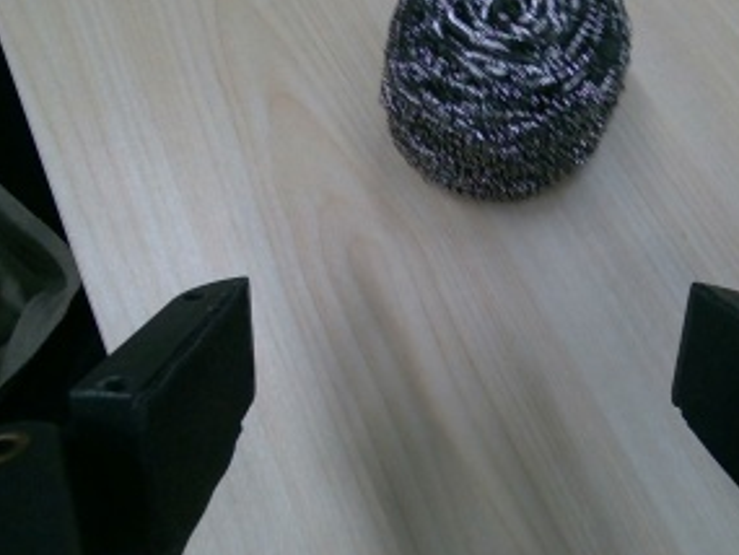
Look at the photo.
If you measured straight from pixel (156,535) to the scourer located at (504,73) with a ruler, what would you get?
10.4 centimeters

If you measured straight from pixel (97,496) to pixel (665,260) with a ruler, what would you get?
13.6 centimeters

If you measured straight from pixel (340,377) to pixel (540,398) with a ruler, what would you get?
5.1 centimeters

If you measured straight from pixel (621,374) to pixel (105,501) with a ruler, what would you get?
11.7 centimeters

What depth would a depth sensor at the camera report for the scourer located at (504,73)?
11.8 centimeters

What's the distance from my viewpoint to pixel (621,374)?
13.8 centimeters

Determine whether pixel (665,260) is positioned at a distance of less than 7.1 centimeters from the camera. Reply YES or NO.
NO

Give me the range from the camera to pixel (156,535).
6.8 centimeters

